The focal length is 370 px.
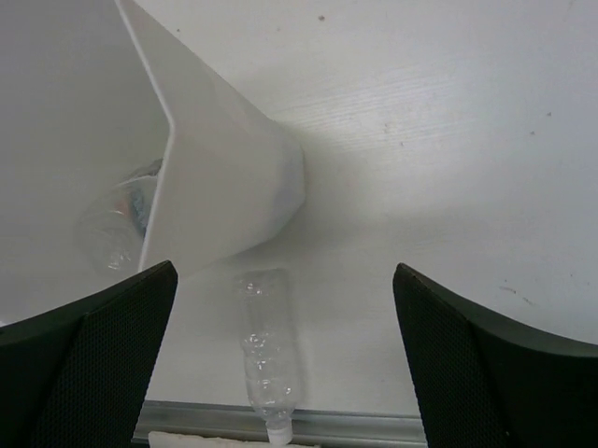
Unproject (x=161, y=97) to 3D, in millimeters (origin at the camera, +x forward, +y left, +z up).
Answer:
(175, 66, 64)

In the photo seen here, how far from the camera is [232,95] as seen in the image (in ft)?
0.914

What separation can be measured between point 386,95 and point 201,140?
279mm

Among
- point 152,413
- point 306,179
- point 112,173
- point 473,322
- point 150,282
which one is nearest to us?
point 473,322

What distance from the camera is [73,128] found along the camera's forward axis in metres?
0.332

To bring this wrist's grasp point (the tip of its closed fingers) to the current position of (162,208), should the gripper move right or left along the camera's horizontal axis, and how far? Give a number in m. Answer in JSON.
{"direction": "left", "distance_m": 0.063}

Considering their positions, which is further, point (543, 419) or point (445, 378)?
point (445, 378)

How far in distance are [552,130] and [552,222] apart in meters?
0.091

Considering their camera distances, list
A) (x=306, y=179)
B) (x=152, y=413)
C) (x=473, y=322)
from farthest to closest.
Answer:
(x=152, y=413), (x=306, y=179), (x=473, y=322)

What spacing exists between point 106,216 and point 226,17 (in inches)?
11.92

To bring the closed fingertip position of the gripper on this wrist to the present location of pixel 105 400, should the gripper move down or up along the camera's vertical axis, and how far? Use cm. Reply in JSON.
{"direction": "down", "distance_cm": 3.0}

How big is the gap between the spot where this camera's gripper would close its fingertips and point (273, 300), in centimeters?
33.6

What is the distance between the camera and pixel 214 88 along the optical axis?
0.817 feet

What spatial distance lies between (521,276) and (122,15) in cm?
40.4

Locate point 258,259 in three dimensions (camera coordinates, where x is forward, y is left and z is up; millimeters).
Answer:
(481, 54, -39)

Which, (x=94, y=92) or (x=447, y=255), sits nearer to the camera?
(x=94, y=92)

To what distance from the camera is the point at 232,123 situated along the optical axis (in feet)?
0.812

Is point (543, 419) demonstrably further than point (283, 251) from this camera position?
No

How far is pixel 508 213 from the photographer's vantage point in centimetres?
37.5

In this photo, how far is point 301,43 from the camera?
1.443 feet

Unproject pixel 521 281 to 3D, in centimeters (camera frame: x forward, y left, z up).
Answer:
(37.5, -23.0, -5.4)

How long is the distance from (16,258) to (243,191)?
0.181 metres

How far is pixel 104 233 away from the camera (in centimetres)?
34.4

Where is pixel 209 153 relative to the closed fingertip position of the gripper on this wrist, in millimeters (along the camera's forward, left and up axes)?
(61, 45, 60)

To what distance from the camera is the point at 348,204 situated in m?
0.435

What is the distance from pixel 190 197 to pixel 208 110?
2.17 inches

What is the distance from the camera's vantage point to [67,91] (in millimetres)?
305
